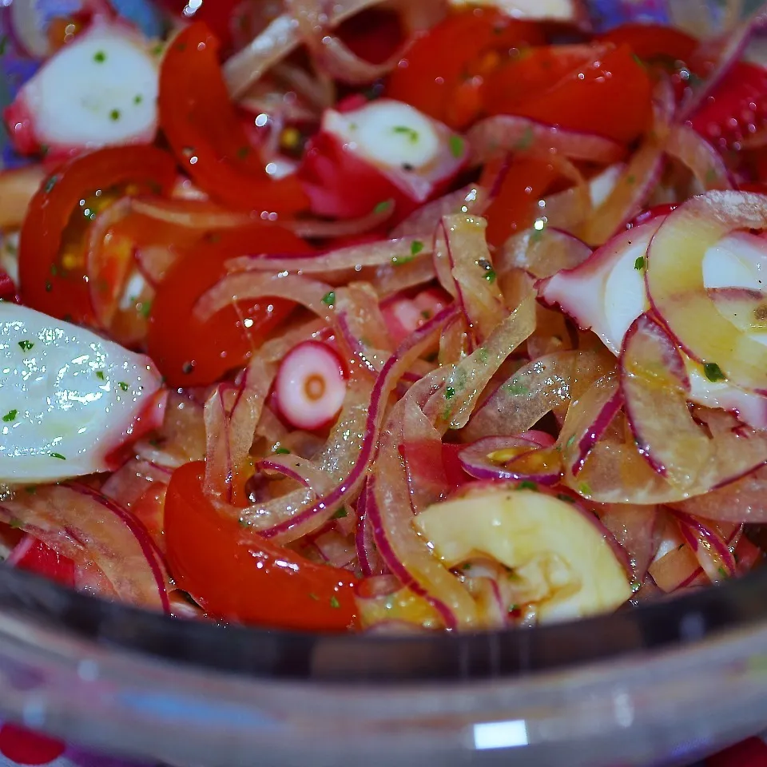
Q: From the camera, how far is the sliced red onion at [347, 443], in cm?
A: roughly 20.4 centimeters
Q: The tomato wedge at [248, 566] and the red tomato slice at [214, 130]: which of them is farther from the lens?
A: the red tomato slice
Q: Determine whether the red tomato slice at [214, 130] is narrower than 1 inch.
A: yes
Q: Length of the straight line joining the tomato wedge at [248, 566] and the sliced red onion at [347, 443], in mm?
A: roughly 27 millimeters
